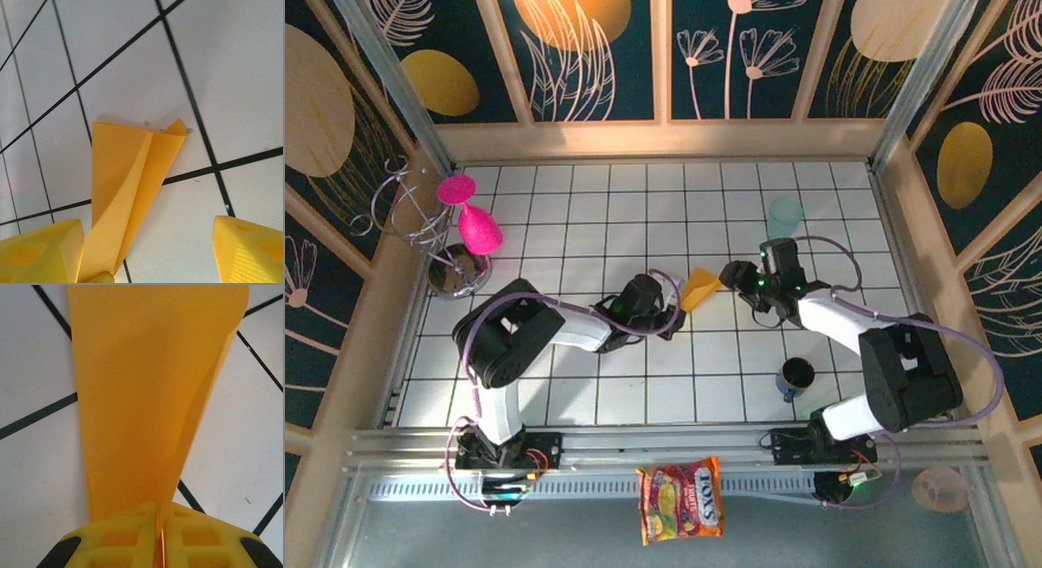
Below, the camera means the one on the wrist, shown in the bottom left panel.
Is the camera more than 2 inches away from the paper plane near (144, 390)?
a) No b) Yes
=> b
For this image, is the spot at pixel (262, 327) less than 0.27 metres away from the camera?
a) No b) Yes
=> b
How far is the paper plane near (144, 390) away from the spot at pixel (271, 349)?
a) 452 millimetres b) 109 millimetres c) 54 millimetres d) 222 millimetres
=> b
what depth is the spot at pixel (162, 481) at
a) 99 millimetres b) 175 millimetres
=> a
